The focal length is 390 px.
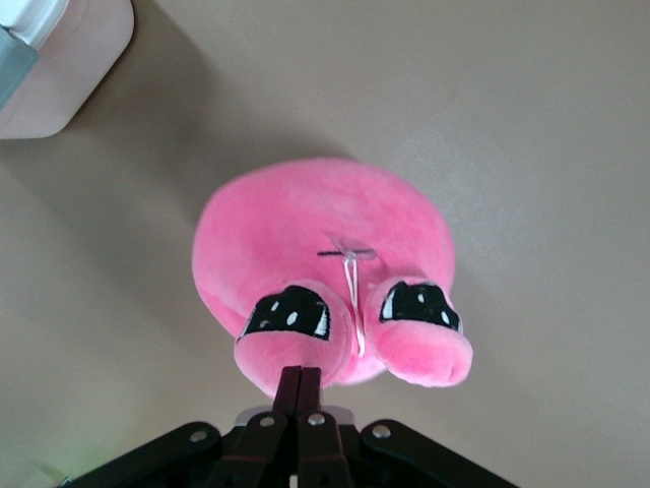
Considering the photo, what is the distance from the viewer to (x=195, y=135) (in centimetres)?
42.7

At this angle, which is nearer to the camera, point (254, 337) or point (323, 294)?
point (254, 337)

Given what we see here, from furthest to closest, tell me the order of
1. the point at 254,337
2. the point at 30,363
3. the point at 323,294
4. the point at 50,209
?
the point at 30,363 > the point at 50,209 > the point at 323,294 > the point at 254,337

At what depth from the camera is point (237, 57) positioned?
40.6cm

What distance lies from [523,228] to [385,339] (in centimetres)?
30.3

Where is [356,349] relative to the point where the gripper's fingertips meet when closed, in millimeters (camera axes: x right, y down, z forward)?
(26, -6, 42)

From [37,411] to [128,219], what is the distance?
0.30m

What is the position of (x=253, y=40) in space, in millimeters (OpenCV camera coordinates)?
(-76, -211, 402)

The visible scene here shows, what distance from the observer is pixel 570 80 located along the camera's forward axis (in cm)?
38.6

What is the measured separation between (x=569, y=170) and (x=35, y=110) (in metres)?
0.52

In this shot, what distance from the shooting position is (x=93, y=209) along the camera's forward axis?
454 millimetres

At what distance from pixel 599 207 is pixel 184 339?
49.1 centimetres

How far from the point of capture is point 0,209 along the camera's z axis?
18.21 inches

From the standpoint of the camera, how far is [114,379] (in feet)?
1.64

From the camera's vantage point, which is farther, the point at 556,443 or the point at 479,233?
the point at 556,443

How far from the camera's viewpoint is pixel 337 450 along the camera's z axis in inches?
3.91

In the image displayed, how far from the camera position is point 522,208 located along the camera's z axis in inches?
16.35

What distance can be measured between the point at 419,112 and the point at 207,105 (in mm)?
224

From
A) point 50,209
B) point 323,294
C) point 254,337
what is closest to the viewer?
point 254,337

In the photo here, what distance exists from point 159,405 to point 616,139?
60.7cm

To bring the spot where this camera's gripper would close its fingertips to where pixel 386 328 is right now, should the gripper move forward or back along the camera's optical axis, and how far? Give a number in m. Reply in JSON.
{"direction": "forward", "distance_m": 0.025}

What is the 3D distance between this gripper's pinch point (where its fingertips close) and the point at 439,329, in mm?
72

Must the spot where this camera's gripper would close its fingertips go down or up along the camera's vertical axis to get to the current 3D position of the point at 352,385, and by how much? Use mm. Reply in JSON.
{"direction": "down", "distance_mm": 110}

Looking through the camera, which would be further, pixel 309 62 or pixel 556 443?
pixel 556 443

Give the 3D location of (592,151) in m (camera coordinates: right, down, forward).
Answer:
(0.271, -0.096, 0.398)

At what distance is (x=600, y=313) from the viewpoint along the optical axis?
43.2 cm

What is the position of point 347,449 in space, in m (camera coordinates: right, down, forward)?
(0.006, 0.057, 0.109)
